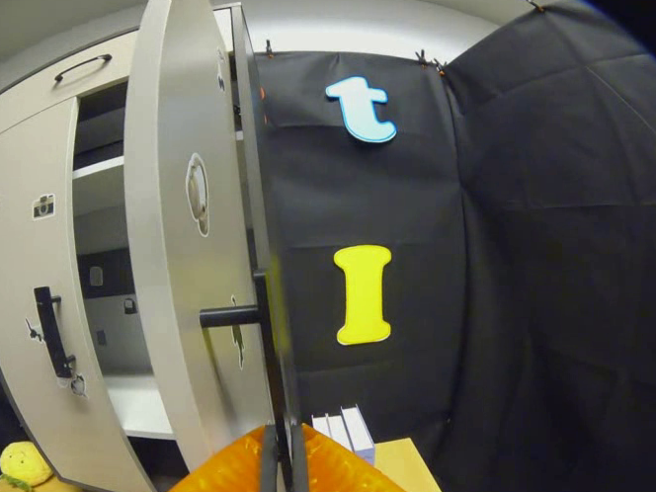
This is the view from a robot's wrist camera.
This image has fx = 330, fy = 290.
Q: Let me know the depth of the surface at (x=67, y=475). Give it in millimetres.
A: About 287 millimetres.
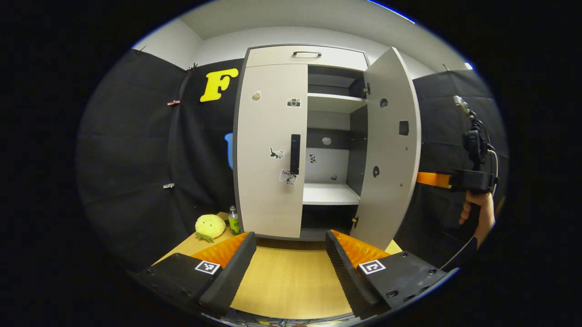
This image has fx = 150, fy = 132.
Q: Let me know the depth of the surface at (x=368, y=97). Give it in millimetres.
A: About 425 millimetres.
